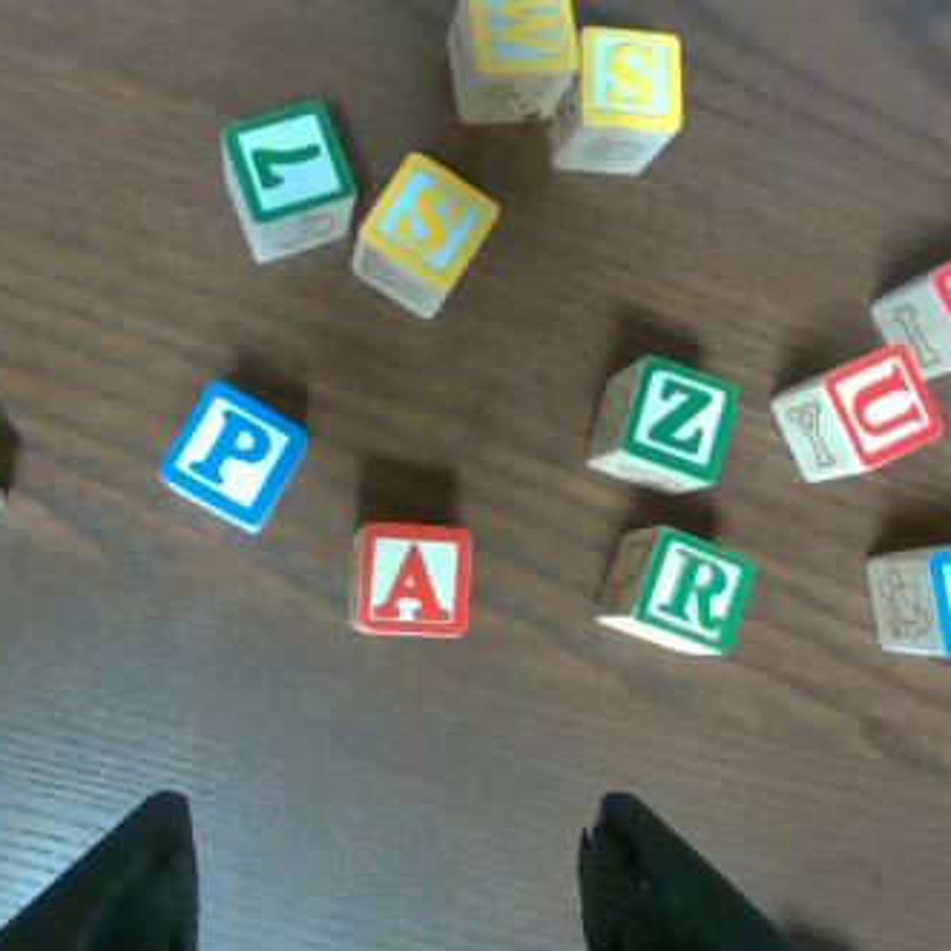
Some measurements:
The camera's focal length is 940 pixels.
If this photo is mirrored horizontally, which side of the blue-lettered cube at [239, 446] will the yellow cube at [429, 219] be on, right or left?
left
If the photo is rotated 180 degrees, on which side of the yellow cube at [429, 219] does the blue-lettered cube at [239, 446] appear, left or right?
right
